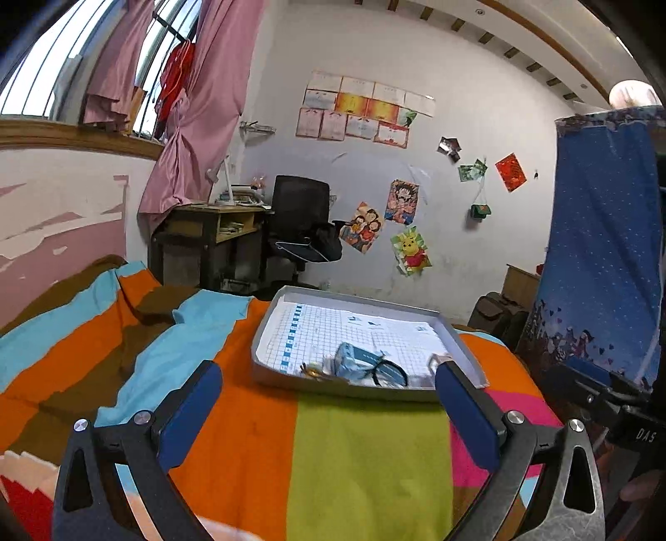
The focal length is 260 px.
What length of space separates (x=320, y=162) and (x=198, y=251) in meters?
1.374

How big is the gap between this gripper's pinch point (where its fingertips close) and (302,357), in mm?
245

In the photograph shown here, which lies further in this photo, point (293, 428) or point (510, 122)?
point (510, 122)

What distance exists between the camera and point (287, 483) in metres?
0.220

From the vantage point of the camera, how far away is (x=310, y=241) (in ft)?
5.498

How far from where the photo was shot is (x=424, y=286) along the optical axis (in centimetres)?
221.5

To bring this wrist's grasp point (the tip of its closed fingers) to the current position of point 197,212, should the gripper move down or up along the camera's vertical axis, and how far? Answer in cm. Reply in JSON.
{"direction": "up", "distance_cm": 36.3}

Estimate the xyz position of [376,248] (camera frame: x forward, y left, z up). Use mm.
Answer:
(2141, -400, 354)

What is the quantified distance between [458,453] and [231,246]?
7.241 feet

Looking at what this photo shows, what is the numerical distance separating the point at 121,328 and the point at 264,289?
153.8 cm

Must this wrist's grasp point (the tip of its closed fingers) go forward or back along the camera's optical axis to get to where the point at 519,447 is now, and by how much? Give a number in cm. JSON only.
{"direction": "back", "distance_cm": 8.3}

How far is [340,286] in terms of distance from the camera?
224.2 centimetres

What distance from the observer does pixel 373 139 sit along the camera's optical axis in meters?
1.862

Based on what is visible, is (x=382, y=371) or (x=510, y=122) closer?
(x=382, y=371)

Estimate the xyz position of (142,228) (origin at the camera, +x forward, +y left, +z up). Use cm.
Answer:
(91.6, 84.5, 28.2)

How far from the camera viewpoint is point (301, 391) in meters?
0.310

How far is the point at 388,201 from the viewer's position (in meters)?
2.020

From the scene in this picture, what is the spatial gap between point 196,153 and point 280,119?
40.38 inches

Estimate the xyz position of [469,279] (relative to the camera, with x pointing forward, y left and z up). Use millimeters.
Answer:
(2183, -1335, 104)

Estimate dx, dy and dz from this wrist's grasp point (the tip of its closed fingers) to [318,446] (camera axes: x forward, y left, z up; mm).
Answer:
(130, 12, -148)

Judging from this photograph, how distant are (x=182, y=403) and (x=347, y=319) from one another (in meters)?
0.421

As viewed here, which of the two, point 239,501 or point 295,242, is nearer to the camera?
point 239,501

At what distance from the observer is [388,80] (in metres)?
1.673

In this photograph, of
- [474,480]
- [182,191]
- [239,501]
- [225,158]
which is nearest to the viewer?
[239,501]

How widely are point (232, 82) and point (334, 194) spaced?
1.221 meters

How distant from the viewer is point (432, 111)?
1.748 m

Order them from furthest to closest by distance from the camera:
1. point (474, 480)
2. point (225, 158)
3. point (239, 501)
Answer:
1. point (225, 158)
2. point (474, 480)
3. point (239, 501)
